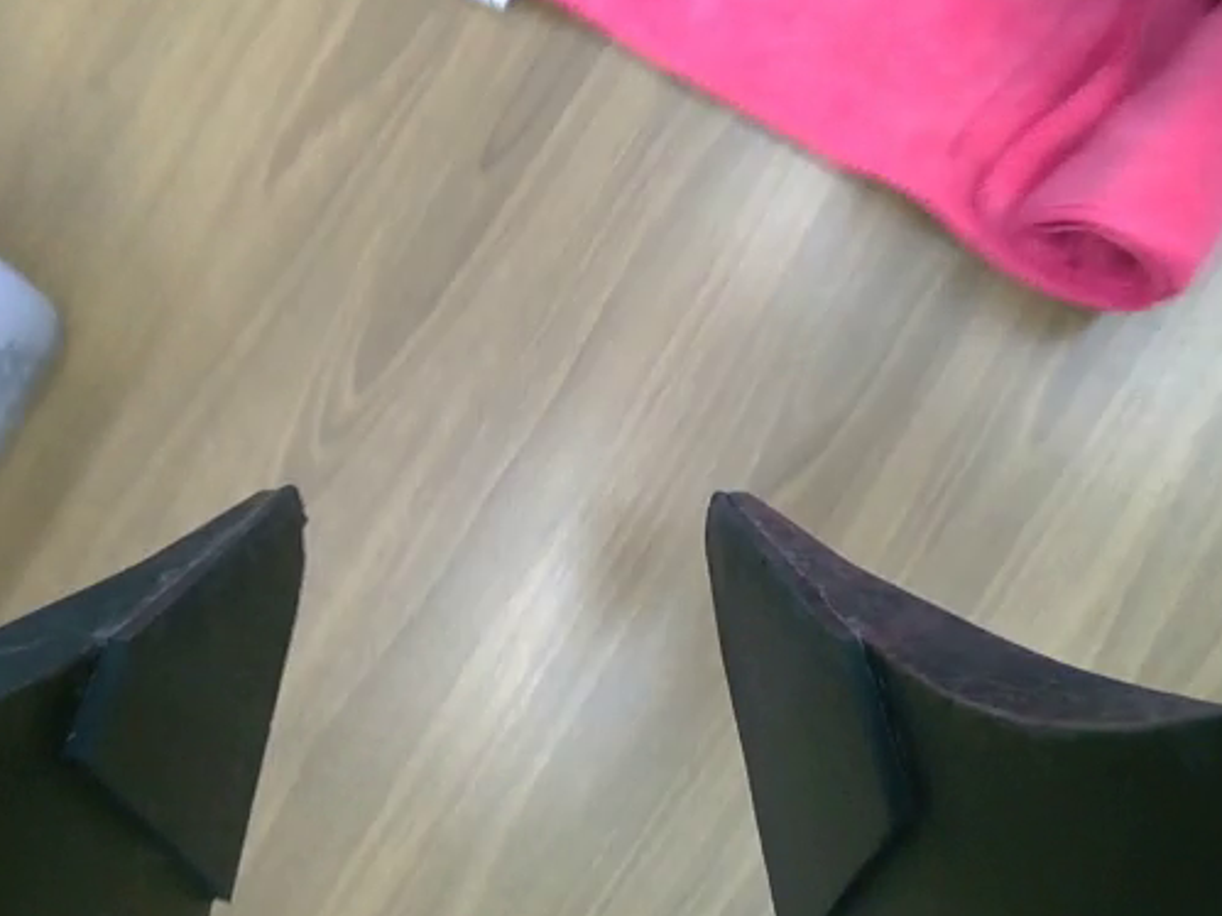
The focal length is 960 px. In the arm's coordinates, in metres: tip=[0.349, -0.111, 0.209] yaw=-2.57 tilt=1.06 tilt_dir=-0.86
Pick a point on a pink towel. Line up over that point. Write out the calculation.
Pink towel: at (970, 8)
Going straight down, the gripper lands at: (660, 532)
Offset right in the picture: about 0.115 m
Offset up in the picture: about 0.178 m
Picture right, in the arm's axes = (cos(yaw), sin(yaw)) = (cos(-2.57), sin(-2.57)) = (-0.841, -0.541)
Picture up, in the arm's axes = (-sin(yaw), cos(yaw)) = (0.541, -0.841)
Move = offset right * picture right + offset up * picture up = 0.115 * (-0.841, -0.541) + 0.178 * (0.541, -0.841) = (0.000, -0.212) m
New position = tip + move = (0.349, -0.111) + (0.000, -0.212) = (0.349, -0.323) m
Length of the move = sqrt(0.000^2 + (-0.212)^2) = 0.212 m
Lined up to begin with (within 0.02 m)? 0.212 >= 0.02, so no
